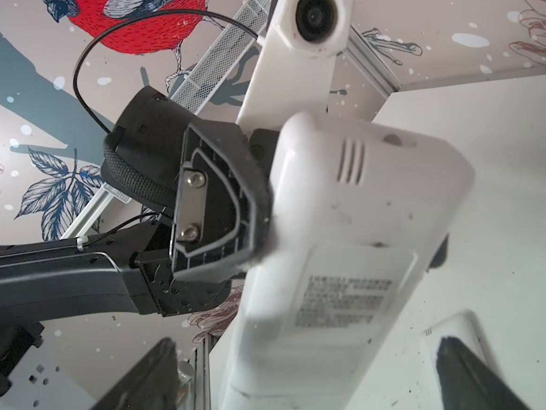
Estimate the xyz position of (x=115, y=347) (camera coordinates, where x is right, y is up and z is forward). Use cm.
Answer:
(-34.7, -29.3, 78.9)

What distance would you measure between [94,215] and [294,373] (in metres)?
0.671

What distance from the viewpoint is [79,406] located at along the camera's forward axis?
1.384 ft

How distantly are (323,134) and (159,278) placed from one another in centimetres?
22.1

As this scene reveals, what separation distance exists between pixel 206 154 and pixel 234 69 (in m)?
0.624

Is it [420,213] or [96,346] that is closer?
[420,213]

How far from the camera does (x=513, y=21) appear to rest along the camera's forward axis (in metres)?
0.385

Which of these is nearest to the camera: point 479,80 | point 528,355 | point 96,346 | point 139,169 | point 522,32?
point 139,169

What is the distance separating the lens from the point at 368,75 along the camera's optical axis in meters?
0.735

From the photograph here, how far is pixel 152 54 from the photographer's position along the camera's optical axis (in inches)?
25.74

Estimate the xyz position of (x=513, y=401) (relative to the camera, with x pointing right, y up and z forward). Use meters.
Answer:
(0.053, -0.040, 0.068)

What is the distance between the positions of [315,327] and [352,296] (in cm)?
1.6

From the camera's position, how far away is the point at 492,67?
0.472 metres

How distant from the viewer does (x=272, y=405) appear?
0.123 metres

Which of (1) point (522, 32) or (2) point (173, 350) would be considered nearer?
(2) point (173, 350)

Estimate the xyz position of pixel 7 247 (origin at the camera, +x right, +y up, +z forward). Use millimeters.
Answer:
(-231, -33, 313)

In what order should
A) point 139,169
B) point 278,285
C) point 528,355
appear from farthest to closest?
point 528,355 → point 139,169 → point 278,285

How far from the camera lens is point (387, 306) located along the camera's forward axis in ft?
0.322

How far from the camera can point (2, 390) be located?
0.346m

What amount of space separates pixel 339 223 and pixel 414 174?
0.073ft

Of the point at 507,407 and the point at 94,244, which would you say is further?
the point at 94,244

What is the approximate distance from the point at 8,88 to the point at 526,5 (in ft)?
2.833

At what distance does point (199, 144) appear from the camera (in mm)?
130
